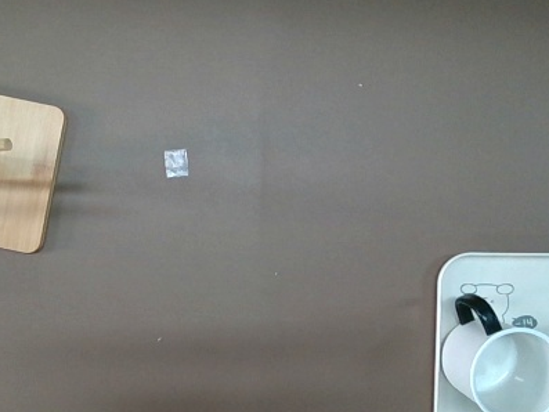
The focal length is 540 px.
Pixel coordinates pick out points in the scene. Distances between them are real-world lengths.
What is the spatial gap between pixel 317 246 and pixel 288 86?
0.18m

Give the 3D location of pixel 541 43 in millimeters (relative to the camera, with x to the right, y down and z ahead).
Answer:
(289, -175, 631)

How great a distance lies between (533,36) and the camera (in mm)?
630

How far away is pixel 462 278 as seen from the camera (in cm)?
60.8

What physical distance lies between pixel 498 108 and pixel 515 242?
0.15 meters

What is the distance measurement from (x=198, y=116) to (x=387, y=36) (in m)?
0.22

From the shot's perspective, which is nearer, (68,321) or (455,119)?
(68,321)

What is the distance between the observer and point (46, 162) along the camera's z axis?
556 mm

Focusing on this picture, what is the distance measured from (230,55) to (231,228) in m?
0.19

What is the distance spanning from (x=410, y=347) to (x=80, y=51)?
0.48 m

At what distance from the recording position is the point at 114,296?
0.56 meters

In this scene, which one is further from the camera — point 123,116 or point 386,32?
point 386,32

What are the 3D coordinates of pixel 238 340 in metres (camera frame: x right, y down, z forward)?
(-0.040, 0.148, 0.579)

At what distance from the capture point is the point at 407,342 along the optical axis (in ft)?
1.97

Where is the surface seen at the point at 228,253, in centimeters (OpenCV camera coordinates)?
(-5.0, 5.2, 58.2)

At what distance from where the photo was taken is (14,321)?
1.810 feet

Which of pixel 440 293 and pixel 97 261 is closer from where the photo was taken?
pixel 97 261

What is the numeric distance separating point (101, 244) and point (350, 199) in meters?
0.28

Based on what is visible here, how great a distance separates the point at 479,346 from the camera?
52.8 cm

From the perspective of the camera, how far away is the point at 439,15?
62.0cm

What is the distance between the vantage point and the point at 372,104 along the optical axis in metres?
0.61
